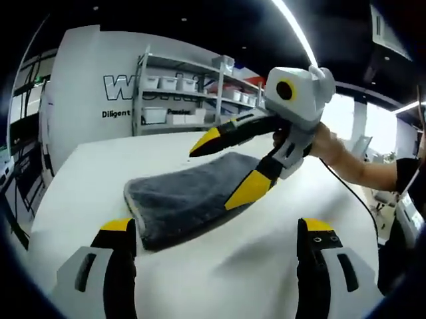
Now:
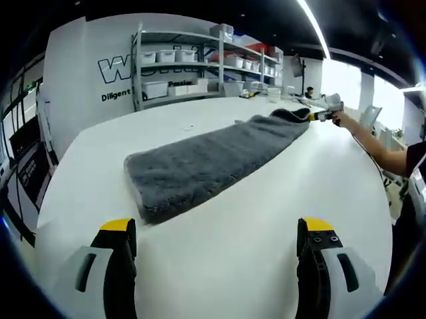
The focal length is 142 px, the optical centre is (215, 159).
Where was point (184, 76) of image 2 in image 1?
[183, 104]
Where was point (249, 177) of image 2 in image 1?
[244, 212]
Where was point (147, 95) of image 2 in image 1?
[146, 119]
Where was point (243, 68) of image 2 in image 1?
[240, 101]
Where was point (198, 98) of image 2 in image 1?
[195, 130]
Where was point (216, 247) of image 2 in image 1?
[213, 274]
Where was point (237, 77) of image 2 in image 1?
[233, 110]
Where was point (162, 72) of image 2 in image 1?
[162, 98]
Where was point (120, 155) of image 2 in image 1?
[120, 179]
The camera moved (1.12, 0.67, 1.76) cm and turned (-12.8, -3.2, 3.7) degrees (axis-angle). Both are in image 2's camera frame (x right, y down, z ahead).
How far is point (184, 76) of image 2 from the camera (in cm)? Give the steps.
Match in image 1: (183, 104)
Lens distortion: too large to triangulate
Depth ≈ 249.1 cm
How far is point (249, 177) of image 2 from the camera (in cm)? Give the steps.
Match in image 1: (244, 212)
Lens distortion: small
Corrected for the turn = (244, 212) rotated by (12.8, 3.2, -3.7) degrees = (253, 176)
Shift in x = 253 − 249 = 4 px, too small to triangulate
Depth ≈ 22.3 cm
